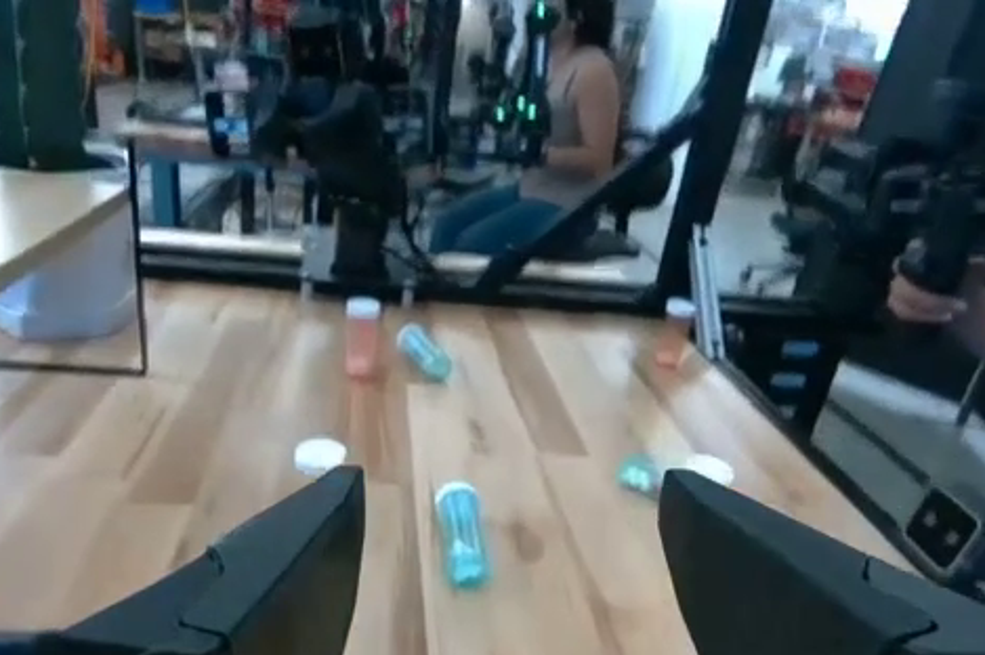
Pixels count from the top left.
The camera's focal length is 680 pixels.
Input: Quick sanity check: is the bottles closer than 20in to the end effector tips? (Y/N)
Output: Y.
